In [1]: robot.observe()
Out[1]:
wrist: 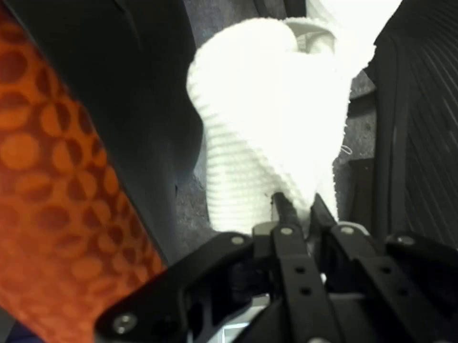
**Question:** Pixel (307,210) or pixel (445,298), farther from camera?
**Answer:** pixel (307,210)

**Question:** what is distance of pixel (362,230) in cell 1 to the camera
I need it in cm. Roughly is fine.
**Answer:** 13 cm

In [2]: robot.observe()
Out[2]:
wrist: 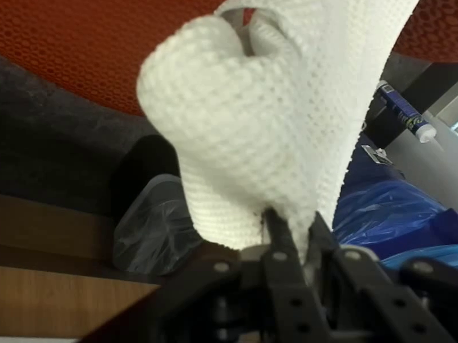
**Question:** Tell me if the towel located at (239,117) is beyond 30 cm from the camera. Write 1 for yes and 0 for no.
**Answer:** 0

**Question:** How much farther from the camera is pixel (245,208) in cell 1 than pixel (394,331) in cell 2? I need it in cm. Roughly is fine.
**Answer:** 10 cm

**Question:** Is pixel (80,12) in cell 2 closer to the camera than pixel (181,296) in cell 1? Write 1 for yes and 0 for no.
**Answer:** 0

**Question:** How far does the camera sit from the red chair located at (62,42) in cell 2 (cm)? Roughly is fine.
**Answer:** 74 cm

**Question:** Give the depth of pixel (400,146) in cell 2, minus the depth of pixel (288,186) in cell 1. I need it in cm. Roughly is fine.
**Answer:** 166 cm

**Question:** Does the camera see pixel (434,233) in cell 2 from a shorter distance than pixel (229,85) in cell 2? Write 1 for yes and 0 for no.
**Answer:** 0

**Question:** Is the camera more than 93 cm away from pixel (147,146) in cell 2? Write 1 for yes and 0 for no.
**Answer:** 1

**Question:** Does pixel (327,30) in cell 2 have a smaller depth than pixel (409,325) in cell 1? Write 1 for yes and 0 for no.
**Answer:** 0

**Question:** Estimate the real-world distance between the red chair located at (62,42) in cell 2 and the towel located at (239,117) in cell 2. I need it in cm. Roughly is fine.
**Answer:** 69 cm

